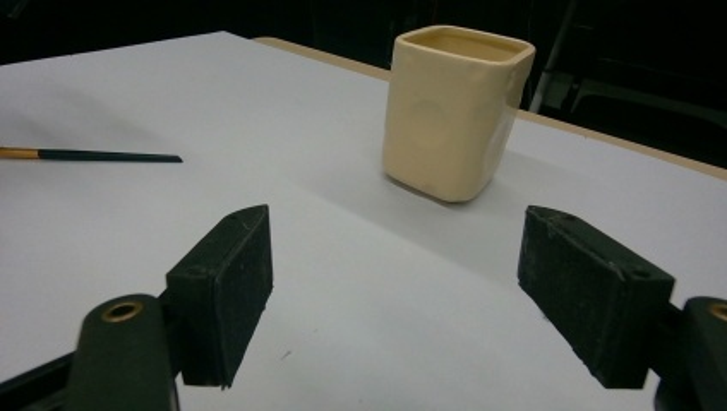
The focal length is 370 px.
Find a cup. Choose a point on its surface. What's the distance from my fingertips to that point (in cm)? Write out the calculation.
Where the fingertips would meet: at (392, 226), depth: about 11.2 cm
Cup: at (460, 67), depth: about 22.7 cm
Ahead = object depth - fingertip depth = 22.7 - 11.2 = 11.5 cm
Right of the fingertips: about 5.1 cm
Down from the fingertips: about -9.0 cm
Distance = sqrt(ahead^2 + right^2 + down^2) = sqrt(11.5^2 + 5.1^2 + (-9.0)^2) = 15.5 cm
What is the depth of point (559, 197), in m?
0.311
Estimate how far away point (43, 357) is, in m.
0.171
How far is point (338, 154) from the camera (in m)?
0.342
